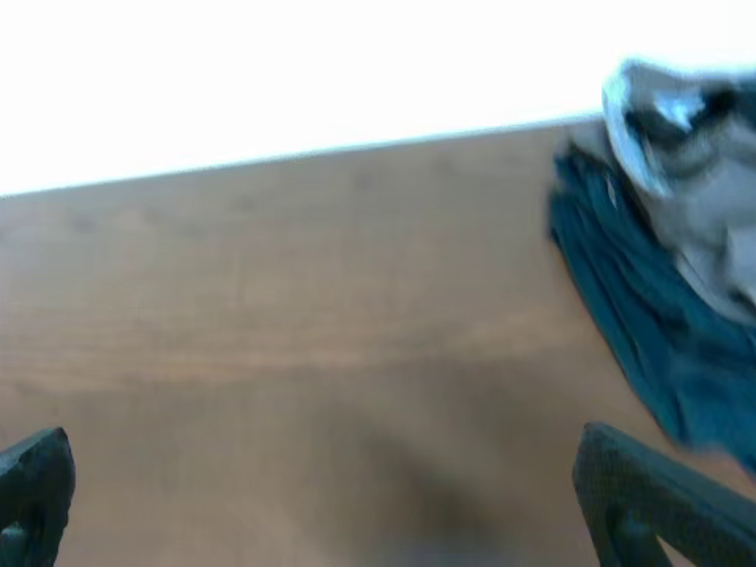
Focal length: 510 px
what's the forward distance to the navy garment located at 728,378 from the fingertips along the gripper's pointing direction
(Unit: inches) No need to be exact. Say it as you would aloud.
Seven inches
I'm aiming for the navy garment located at 728,378: left or right from here?
Right
